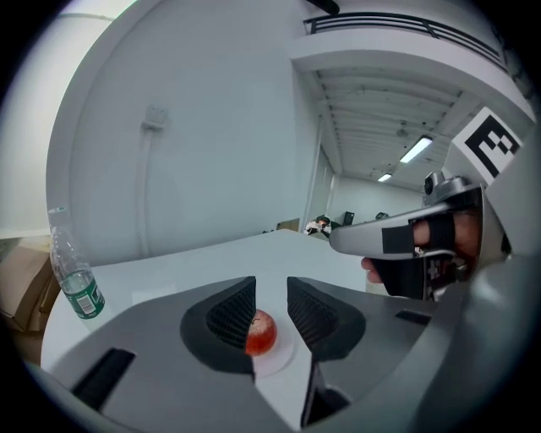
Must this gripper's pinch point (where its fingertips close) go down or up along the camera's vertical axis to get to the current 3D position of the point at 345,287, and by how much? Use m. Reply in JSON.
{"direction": "down", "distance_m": 0.193}

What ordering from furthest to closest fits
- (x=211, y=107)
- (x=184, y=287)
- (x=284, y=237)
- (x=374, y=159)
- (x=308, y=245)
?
(x=374, y=159), (x=284, y=237), (x=308, y=245), (x=211, y=107), (x=184, y=287)

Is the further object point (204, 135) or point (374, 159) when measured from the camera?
point (374, 159)

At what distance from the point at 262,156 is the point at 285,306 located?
0.860 meters

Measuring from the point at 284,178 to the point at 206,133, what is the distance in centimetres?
81.1

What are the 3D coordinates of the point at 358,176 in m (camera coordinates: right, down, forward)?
(3.702, -1.676, 4.697)

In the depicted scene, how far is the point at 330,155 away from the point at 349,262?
133.97 inches

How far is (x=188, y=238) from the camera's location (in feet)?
1.780

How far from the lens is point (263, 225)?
1066 mm

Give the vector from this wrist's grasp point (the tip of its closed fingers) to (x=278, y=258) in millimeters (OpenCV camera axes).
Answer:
(20, 131, 421)

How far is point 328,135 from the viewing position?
2160mm

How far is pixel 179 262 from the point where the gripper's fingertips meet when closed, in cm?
42.7

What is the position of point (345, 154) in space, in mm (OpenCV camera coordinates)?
(2212, -1850, 3320)

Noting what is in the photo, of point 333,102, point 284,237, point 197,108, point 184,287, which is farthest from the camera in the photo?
point 333,102

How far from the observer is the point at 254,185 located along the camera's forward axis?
2.804 ft

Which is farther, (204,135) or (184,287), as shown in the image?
(204,135)

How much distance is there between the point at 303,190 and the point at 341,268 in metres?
1.341

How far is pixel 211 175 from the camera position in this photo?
57.1cm

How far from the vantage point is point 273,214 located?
3.810 feet

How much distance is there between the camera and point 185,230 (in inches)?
20.50

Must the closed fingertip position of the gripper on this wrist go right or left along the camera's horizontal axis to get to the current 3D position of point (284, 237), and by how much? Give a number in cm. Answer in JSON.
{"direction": "right", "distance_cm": 7.3}

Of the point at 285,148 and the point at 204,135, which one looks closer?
the point at 204,135

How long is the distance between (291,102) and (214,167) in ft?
3.291

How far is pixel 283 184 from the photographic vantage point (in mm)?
1192

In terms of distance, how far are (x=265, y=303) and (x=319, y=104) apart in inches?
87.44

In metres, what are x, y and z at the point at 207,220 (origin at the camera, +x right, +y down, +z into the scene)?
(-0.330, 0.024, 0.612)

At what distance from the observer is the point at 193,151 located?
18.30 inches
